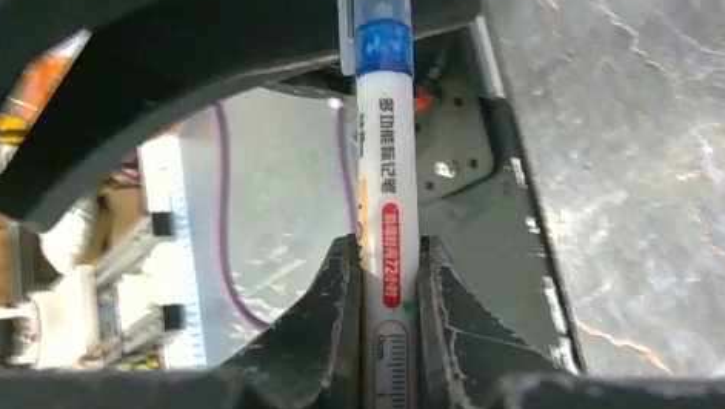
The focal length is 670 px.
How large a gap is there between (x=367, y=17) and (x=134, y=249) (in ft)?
2.444

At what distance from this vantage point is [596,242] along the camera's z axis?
333mm

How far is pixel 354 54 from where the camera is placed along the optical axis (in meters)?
0.134

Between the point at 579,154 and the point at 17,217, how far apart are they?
273mm

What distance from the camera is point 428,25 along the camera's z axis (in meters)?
0.160

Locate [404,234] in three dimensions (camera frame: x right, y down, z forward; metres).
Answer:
(0.008, 0.005, 0.123)

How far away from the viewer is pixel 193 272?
2.419 feet

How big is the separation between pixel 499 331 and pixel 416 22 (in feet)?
0.299

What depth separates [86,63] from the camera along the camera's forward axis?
0.146 meters

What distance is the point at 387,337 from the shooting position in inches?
4.61

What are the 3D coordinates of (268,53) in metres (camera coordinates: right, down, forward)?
(-0.021, -0.035, 0.152)

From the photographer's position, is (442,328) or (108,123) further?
(108,123)

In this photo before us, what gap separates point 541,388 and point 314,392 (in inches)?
1.40

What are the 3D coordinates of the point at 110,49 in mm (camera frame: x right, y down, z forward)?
(-55, -34, 147)

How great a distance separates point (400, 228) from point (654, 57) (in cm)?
23.6

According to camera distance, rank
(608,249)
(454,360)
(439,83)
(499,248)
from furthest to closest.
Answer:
(439,83) → (499,248) → (608,249) → (454,360)

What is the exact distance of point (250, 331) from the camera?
0.631 meters

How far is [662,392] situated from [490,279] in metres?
0.362

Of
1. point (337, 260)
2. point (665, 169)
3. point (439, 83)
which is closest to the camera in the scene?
point (337, 260)

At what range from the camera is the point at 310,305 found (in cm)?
10.3

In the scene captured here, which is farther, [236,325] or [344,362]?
[236,325]

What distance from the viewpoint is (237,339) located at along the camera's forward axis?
651mm
